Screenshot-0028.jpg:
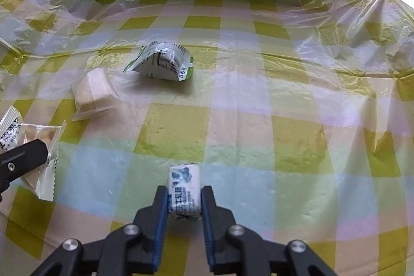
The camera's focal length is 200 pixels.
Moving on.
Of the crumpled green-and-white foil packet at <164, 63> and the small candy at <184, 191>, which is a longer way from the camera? The crumpled green-and-white foil packet
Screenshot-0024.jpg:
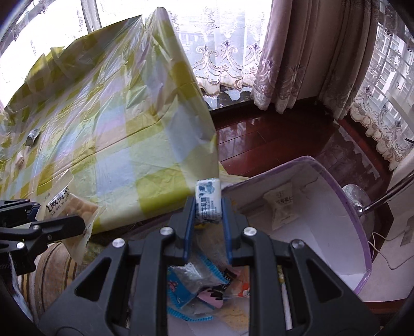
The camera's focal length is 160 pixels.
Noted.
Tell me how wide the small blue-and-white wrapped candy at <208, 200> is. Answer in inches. 0.8 in
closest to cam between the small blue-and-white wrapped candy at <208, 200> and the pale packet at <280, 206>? The small blue-and-white wrapped candy
